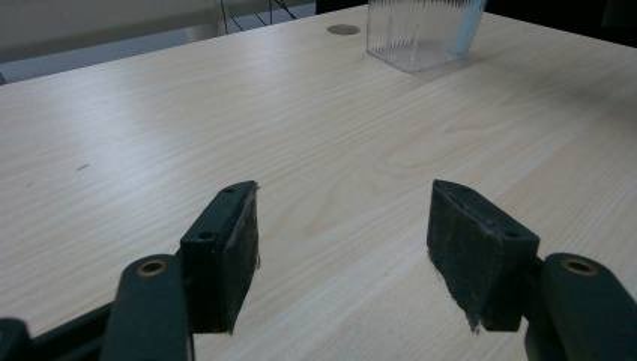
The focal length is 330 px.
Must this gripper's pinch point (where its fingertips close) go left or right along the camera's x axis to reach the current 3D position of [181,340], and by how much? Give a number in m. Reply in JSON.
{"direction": "left", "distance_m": 0.030}

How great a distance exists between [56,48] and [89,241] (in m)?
1.366

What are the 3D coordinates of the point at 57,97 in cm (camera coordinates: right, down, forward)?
(-25.2, -8.1, 31.2)

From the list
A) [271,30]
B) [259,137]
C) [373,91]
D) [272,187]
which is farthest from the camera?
[271,30]

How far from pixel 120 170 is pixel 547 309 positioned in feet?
0.843

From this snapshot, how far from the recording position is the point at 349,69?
0.366 m

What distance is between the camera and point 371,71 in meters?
0.364

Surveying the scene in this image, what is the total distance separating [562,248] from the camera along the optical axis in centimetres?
18.9

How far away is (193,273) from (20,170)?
0.823ft

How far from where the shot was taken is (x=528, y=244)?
6.8 centimetres

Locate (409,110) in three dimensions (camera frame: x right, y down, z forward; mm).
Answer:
(84, -65, 303)

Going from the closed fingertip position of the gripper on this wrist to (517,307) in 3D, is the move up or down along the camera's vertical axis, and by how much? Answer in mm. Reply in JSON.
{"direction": "down", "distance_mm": 21}

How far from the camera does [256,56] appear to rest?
1.282 feet

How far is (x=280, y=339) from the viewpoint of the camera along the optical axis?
15.0cm

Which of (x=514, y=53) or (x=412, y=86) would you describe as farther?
(x=514, y=53)

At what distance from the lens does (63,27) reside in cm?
114.8

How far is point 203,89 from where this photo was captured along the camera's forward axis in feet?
1.072

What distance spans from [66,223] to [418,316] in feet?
0.692

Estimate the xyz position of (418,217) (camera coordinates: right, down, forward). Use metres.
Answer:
(0.063, 0.023, 0.206)

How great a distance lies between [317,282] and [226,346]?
0.174ft

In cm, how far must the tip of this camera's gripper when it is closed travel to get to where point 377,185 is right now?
11.8

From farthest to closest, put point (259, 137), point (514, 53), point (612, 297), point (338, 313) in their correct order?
1. point (514, 53)
2. point (259, 137)
3. point (338, 313)
4. point (612, 297)

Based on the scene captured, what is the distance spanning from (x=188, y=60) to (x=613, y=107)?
448 mm

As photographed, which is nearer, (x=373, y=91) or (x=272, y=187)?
(x=272, y=187)

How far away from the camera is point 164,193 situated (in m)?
0.219

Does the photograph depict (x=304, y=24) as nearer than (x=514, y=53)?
No

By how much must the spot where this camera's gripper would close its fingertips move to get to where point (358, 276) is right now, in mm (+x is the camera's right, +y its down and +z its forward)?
(12, 44, 61)
